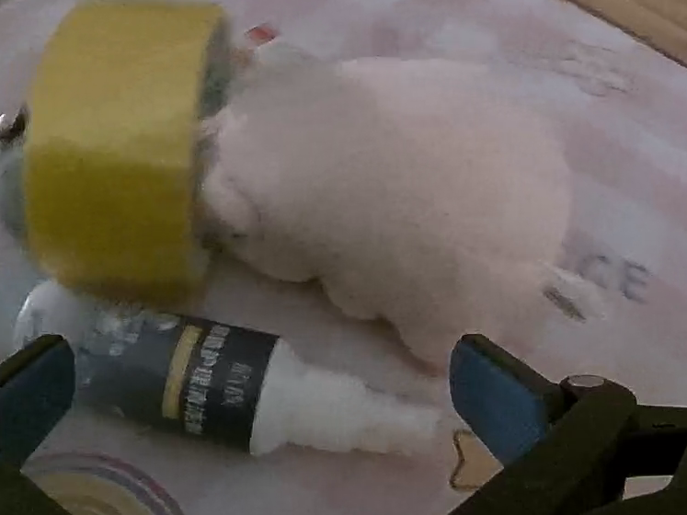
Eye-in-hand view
### If the arm is centered on the yellow tape roll at x=127, y=77 and needs to be centered on the pink plush toy at x=408, y=186, does it move left or right in the camera view?
Right.

### After a 180-degree roll of the camera about its lens axis, is the dark label at x=188, y=376 pictured to the right or left of the pink plush toy at x=408, y=186?
Right.

### Imagine wiping the image blank with a sideways stroke beginning at the right border. Does the dark label at x=188, y=376 vanish ahead of the centre point?
No.

